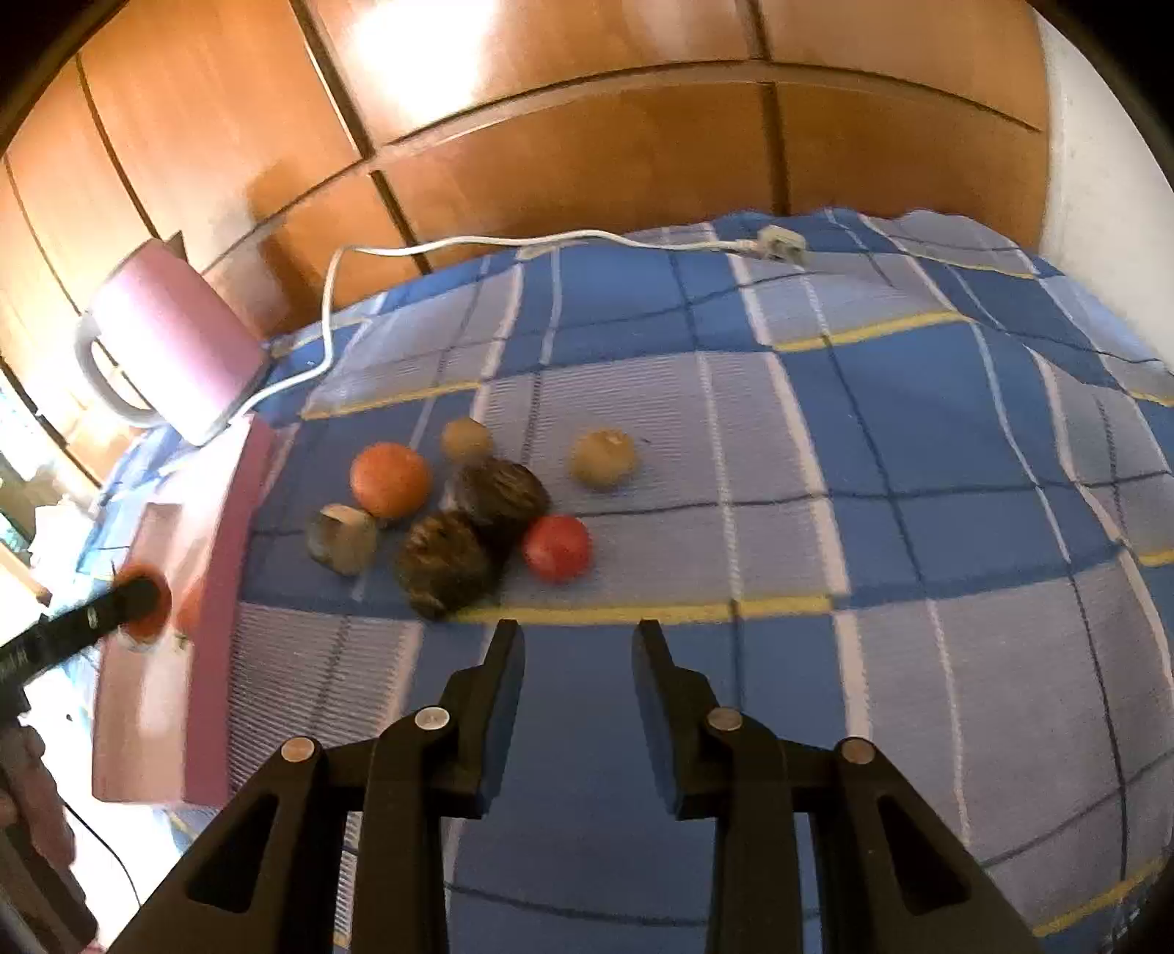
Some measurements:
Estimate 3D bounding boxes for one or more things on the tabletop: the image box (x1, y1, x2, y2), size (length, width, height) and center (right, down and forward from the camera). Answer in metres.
1. red ball: [522, 514, 592, 583], [0.025, 0.021, 0.020], [-0.010, 0.029, 0.171] m
2. dark brown round object: [395, 513, 497, 619], [0.037, 0.033, 0.026], [-0.057, 0.038, 0.174] m
3. dark brown round object: [453, 458, 551, 559], [0.033, 0.032, 0.032], [-0.032, 0.013, 0.184] m
4. beige round object: [570, 429, 638, 490], [0.028, 0.018, 0.019], [0.007, -0.006, 0.197] m

